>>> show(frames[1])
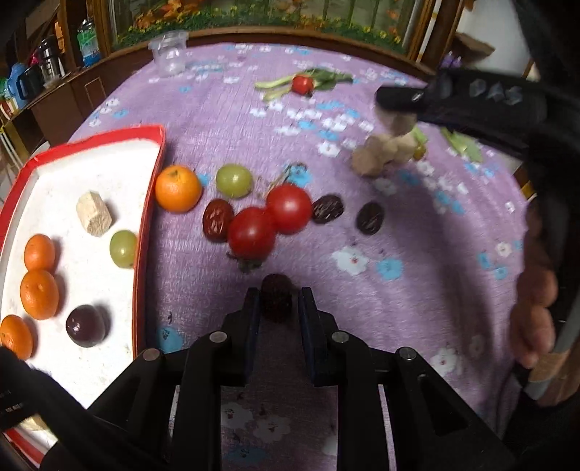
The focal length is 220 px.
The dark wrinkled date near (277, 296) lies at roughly 0.119 m from the camera.
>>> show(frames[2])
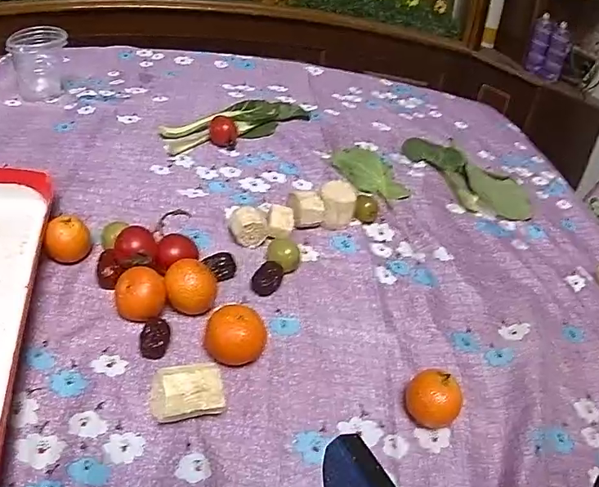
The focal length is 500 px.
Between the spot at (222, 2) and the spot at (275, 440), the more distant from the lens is the spot at (222, 2).
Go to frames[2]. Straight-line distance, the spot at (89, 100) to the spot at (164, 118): 0.111 m.
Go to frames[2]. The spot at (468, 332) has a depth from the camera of 0.372 m.
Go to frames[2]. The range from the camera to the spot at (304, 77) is 0.767 m.
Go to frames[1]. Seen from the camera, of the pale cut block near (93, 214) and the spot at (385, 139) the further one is the spot at (385, 139).
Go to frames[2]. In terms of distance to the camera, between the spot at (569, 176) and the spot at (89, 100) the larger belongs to the spot at (569, 176).
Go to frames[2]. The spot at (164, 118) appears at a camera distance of 0.559 m.
